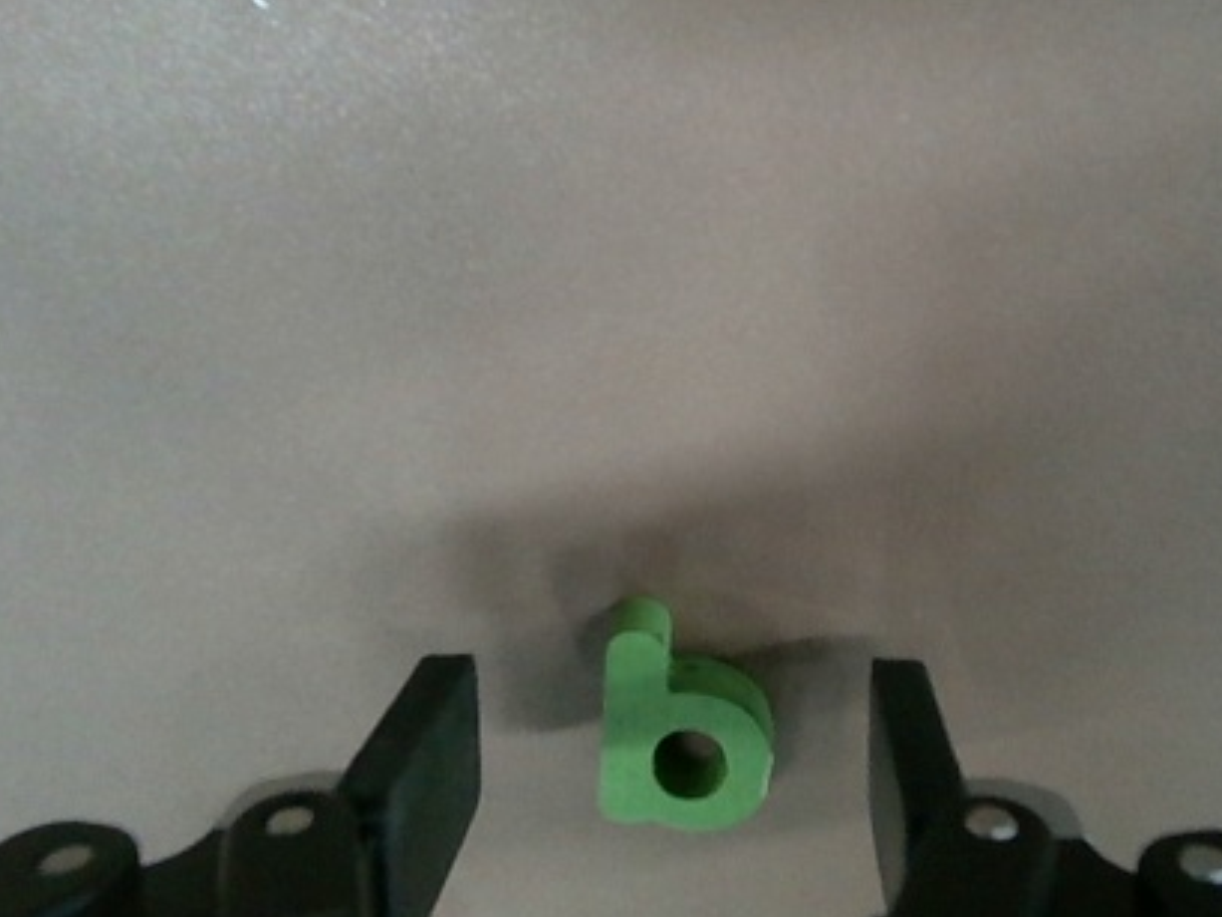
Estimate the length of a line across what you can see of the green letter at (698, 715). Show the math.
True span ~ 2.3 cm
Edge pixels: (603, 713), (773, 718)
Span in pixels = sqrt((773 - 603)**2 + (718 - 713)**2) = 170 px
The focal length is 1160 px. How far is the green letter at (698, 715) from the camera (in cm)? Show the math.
Distance from the camera = focal length * true span / span in pixels = 1160 * 2.3 / 170 = 15.7 cm
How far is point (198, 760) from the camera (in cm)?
17.3
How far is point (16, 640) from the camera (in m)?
0.168
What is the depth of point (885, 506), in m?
0.154
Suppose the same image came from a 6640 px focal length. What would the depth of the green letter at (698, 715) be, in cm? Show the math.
Distance from the camera = focal length * true span / span in pixels = 6640 * 2.3 / 170 = 89.8 cm
